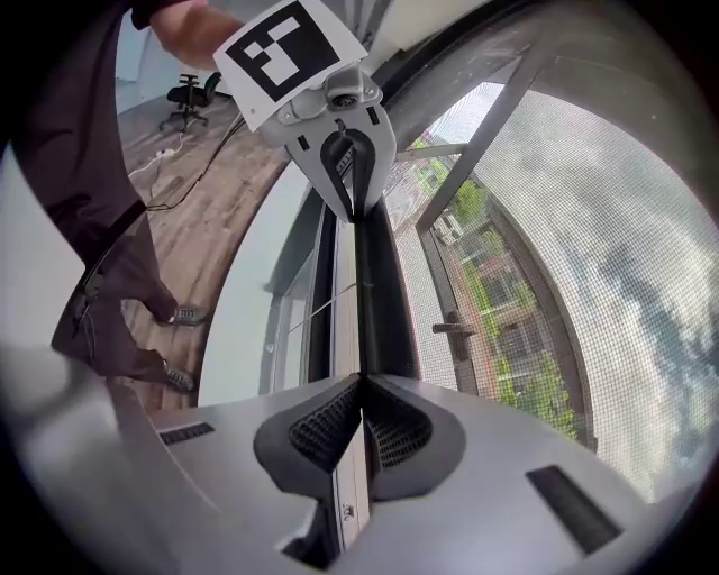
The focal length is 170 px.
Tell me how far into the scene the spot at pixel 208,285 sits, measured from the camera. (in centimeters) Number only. 88
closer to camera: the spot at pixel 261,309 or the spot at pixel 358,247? spot at pixel 358,247
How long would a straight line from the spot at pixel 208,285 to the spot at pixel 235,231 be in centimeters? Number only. 50
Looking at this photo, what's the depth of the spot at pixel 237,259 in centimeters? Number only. 100
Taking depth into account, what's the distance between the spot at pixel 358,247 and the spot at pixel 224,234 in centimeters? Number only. 146
